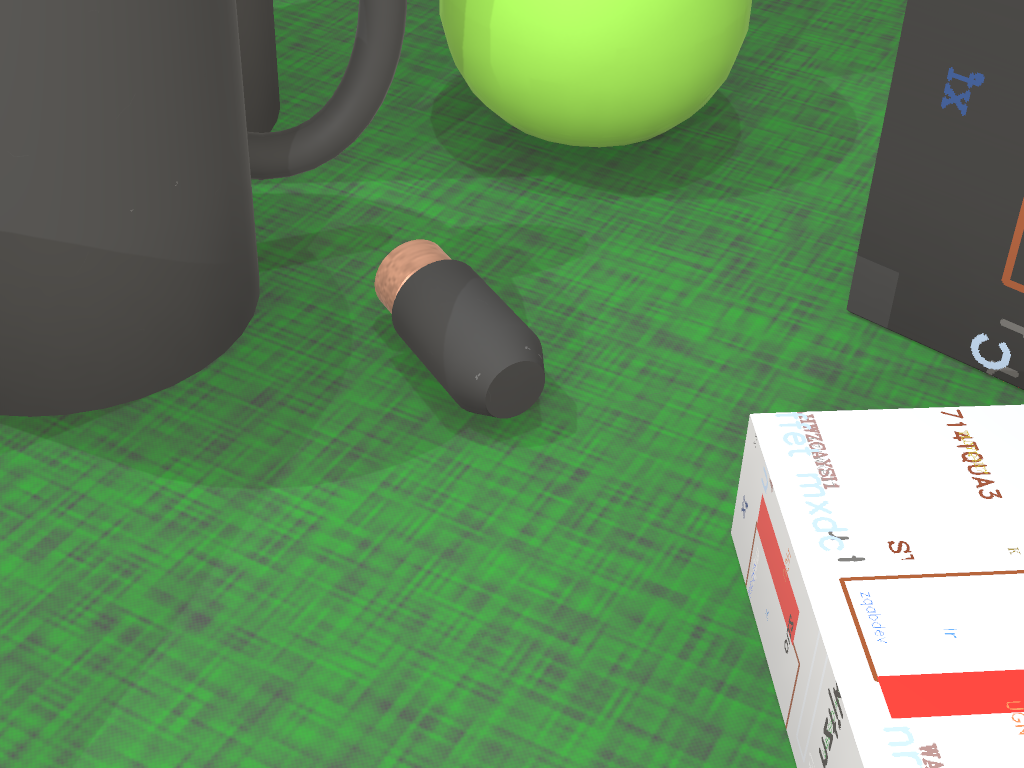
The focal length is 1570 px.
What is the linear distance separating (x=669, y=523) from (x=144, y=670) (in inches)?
3.80

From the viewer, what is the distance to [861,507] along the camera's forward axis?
0.817ft

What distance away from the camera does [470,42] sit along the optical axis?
1.203 feet

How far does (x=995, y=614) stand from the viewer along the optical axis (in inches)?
9.12

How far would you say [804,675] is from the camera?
0.782 feet

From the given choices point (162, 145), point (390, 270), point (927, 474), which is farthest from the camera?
point (390, 270)

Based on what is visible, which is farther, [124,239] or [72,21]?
[124,239]

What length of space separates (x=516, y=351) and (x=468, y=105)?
132mm

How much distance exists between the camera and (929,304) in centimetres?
32.7

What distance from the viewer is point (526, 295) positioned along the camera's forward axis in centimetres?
34.4

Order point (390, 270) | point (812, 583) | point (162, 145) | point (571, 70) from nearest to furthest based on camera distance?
point (812, 583)
point (162, 145)
point (390, 270)
point (571, 70)

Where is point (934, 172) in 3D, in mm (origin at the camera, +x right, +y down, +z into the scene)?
(84, -42, 311)

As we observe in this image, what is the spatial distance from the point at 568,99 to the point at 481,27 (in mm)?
26

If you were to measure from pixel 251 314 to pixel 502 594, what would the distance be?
9.6 cm

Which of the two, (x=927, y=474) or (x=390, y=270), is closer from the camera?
(x=927, y=474)

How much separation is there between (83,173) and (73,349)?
0.038 meters

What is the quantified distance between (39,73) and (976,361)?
192 millimetres

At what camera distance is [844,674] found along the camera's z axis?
8.72 inches

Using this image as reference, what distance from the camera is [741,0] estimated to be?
0.367 meters

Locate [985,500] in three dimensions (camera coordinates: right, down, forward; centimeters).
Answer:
(7.6, 1.9, 25.1)

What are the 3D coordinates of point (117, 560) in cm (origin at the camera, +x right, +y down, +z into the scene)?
(-6.9, 3.1, 27.6)

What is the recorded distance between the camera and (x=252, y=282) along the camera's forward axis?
1.088ft

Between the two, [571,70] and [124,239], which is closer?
[124,239]
